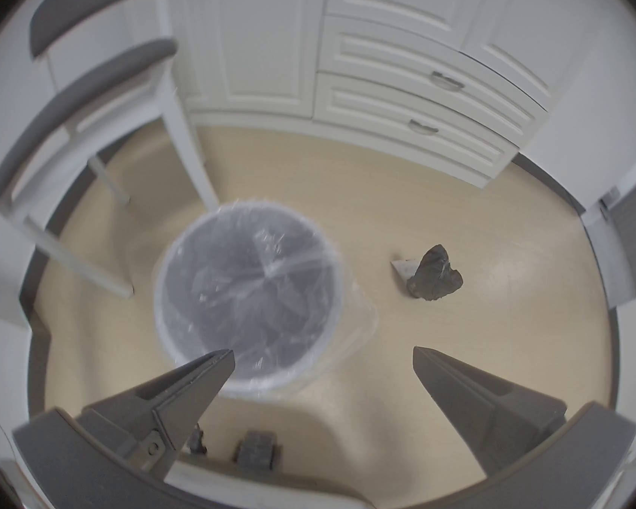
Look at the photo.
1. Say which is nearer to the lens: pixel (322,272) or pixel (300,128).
pixel (322,272)
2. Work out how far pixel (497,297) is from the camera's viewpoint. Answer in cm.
48.3 cm
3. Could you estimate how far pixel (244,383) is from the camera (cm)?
16.6 cm
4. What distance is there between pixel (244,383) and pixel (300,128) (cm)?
83.6 cm
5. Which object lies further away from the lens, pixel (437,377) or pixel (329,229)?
pixel (329,229)
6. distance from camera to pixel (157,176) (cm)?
58.9 cm
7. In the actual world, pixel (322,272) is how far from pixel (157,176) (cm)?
78.5 cm
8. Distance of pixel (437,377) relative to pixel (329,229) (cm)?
48.5 cm
